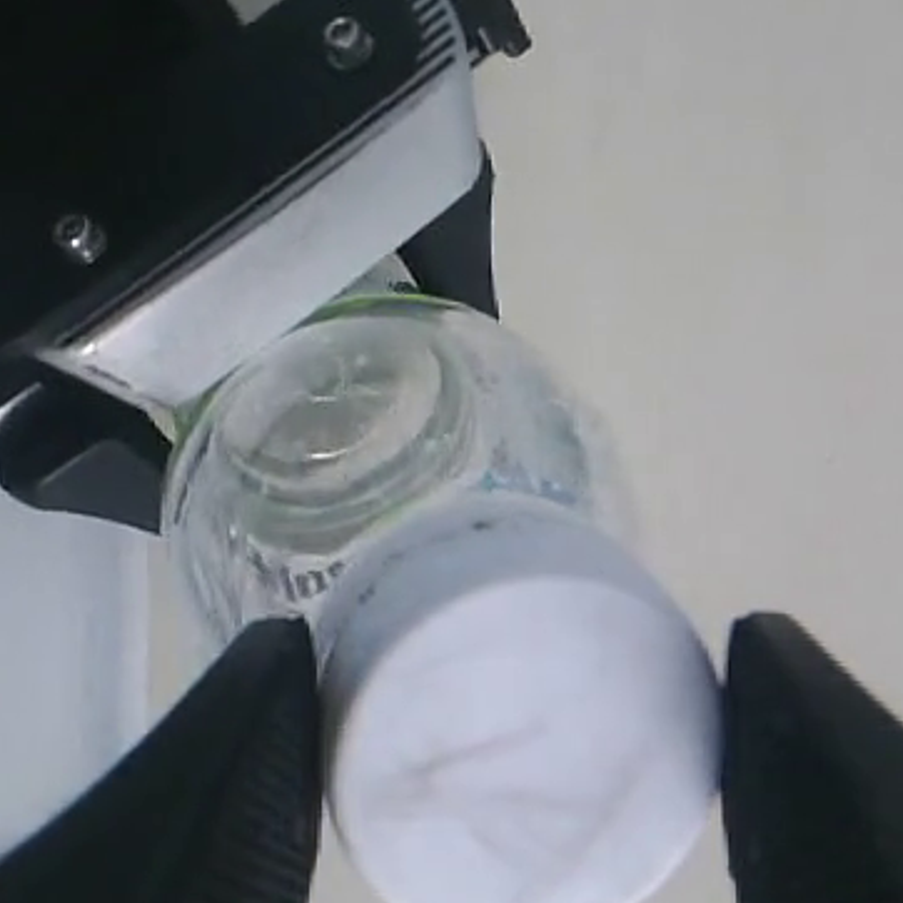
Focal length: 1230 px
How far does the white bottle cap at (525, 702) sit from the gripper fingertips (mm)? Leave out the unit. 19
